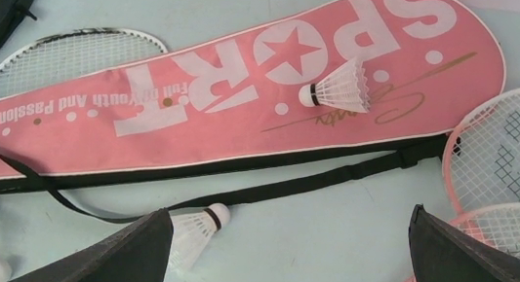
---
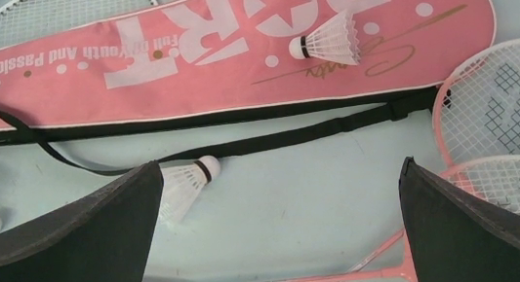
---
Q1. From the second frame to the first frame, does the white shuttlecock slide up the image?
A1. no

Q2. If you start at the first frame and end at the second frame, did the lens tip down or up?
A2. down

